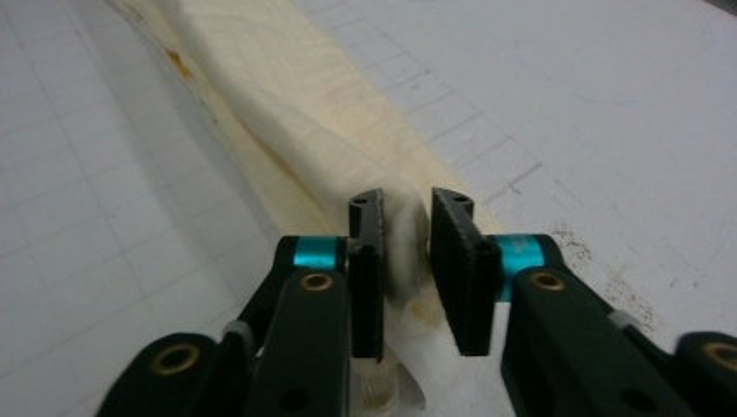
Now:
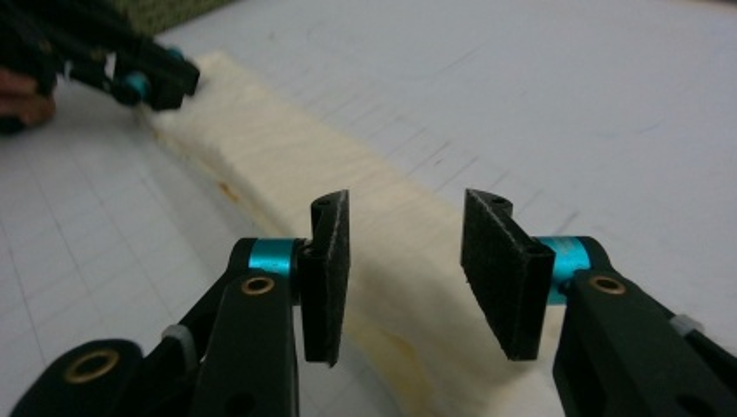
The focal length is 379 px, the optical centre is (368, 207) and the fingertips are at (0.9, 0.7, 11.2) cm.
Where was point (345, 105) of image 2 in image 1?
[331, 6]
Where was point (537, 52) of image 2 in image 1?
[540, 5]
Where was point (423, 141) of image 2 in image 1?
[404, 63]
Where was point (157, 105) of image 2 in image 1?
out of view
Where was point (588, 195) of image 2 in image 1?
[556, 150]
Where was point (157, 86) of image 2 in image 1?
out of view
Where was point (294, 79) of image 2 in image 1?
out of view
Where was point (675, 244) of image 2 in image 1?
[624, 210]
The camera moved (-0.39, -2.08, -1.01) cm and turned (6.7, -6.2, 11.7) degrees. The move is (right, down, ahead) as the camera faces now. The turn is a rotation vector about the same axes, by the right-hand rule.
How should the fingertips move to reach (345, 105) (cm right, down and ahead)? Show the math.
Same point in image 1: (331, 6)
Lens distortion: small
With the camera's turn undone = (331, 6) rotated by (-6.7, 6.2, -11.7) degrees = (340, 68)
Disparity in y = 68 - 105 = -37 px
Pixels from centre = 68 - 207 = -139 px
Depth = (focal length × move down - pixels from centre × move ahead) / disparity = (379 × (-2.08) - (-139) × (-1.01)) / (-37) = (-788.32 - 140.39) / (-37) = -928.71 / (-37) = 25.1 cm
Right of the camera = (x - centre x) × depth / focal length = (345 - 368) × 25.1 / 379 = -1.5 cm
Down from the camera = (y - centre y) × depth / focal length = (105 - 207) × 25.1 / 379 = -6.8 cm
Offset = (right, down, depth) - fingertips = (-1.5, -6.8, 25.1) - (0.9, 0.7, 11.2) = (-2.4, -7.5, 13.9) cm
Is that point where the fingertips would close? no
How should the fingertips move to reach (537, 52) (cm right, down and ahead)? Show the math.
Same point in image 1: (540, 5)
Lens distortion: small
With the camera's turn undone = (540, 5) rotated by (-6.7, 6.2, -11.7) degrees = (539, 17)
Disparity in y = 17 - 52 = -35 px
Pixels from centre = 17 - 207 = -190 px
Depth = (focal length × move down - pixels from centre × move ahead) / disparity = (379 × (-2.08) - (-190) × (-1.01)) / (-35) = (-788.32 - 191.9) / (-35) = -980.22 / (-35) = 28.0 cm
Right of the camera ≈ 12.7 cm
Down from the camera ≈ -11.6 cm
Offset = (right, down, depth) - fingertips = (12.7, -11.6, 28.0) - (0.9, 0.7, 11.2) = (11.8, -12.3, 16.8) cm
Is that point where the fingertips would close? no
